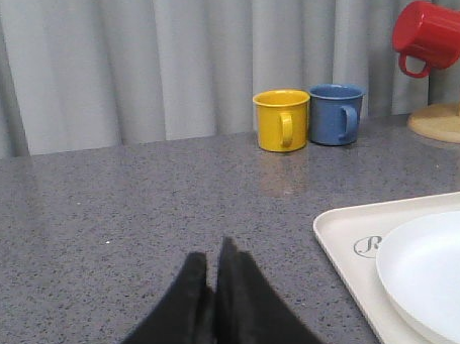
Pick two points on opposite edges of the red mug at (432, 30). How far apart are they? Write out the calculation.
Actual size ≈ 9.2 cm
Edge pixels: (420, 76), (439, 6)
Size in the image = √((439 − 420)² + (76 − 6)²) = 73 px
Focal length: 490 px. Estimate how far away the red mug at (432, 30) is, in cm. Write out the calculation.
Depth = focal length × actual size ÷ size in the image = 490 × 9.2 ÷ 73 = 61.8 cm
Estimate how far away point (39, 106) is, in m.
0.700
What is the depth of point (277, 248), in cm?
45.3
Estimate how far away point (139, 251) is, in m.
0.463
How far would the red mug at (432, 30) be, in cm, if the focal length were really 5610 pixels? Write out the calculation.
Depth = focal length × actual size ÷ size in the image = 5610 × 9.2 ÷ 73 = 707.0 cm
